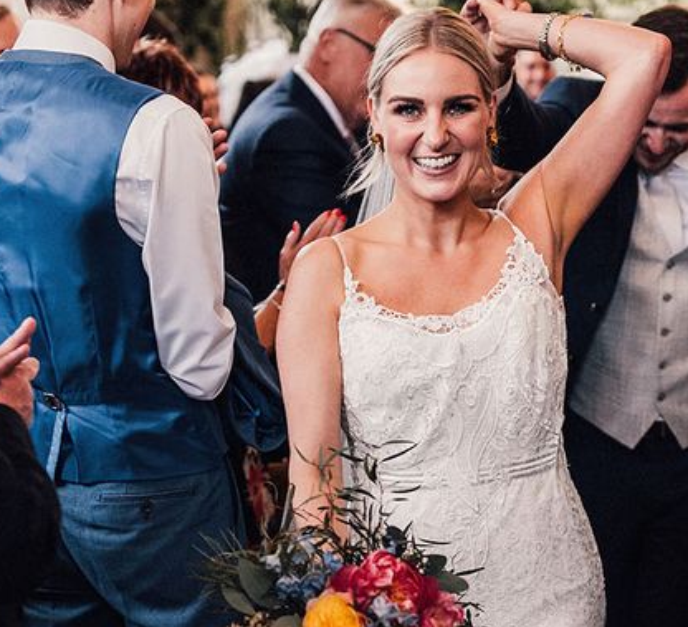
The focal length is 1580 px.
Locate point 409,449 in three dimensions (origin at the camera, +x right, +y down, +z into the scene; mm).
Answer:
(105, 217, 2522)

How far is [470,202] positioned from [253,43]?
5.81 metres

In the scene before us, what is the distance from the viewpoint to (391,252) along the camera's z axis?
2.70 meters

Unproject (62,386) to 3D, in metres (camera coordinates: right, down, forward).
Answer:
(-0.46, 0.12, 2.63)

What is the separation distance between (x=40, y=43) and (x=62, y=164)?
0.25m

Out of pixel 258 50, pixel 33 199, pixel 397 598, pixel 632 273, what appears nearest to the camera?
pixel 397 598

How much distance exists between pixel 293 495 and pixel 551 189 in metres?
0.74

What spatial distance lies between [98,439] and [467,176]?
0.76 metres

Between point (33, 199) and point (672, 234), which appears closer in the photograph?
point (33, 199)

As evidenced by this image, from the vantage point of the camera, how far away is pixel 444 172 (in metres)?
2.65

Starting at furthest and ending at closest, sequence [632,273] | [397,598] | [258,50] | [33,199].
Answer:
1. [258,50]
2. [632,273]
3. [33,199]
4. [397,598]

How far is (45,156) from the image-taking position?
2.54 metres

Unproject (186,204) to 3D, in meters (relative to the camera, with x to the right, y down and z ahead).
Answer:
(-0.25, -0.18, 2.55)

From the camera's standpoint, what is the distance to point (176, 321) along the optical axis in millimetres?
2589

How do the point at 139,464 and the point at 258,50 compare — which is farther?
the point at 258,50

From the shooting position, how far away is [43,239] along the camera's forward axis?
2550 mm

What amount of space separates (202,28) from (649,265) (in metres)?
5.12

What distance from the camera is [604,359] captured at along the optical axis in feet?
11.1

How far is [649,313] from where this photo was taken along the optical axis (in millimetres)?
3341

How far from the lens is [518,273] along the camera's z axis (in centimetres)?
266

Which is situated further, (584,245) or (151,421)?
(584,245)

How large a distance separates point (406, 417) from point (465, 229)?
365 millimetres

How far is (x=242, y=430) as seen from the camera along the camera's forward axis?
9.20 ft
